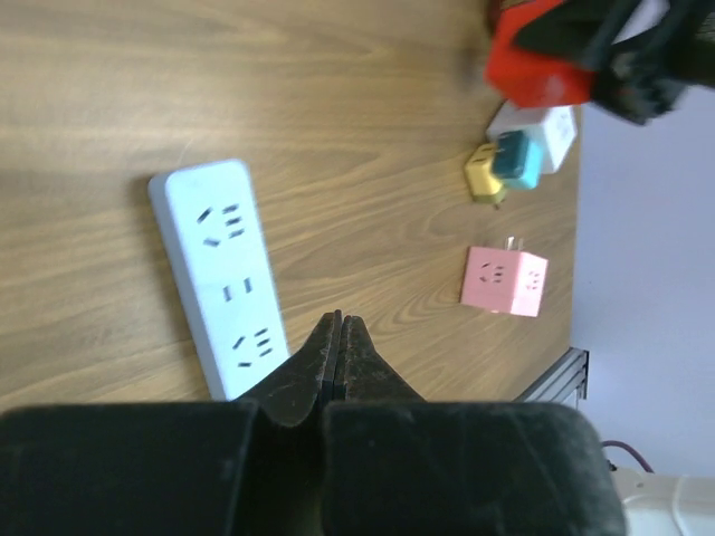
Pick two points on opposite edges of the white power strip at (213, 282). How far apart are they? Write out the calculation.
Physical size ≈ 4.7 cm
Opposite edges: (179, 291), (269, 269)
Size in the image = √((269 - 179)² + (291 - 269)²) = 93 px
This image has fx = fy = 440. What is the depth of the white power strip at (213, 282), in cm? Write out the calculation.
Depth = focal length × physical size / size in the image = 440 × 4.7 / 93 = 22.2 cm
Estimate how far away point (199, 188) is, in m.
0.21
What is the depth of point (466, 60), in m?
0.39
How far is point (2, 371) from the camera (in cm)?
18.4
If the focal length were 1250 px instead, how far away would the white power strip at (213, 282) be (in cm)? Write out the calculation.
Depth = focal length × physical size / size in the image = 1250 × 4.7 / 93 = 63.2 cm
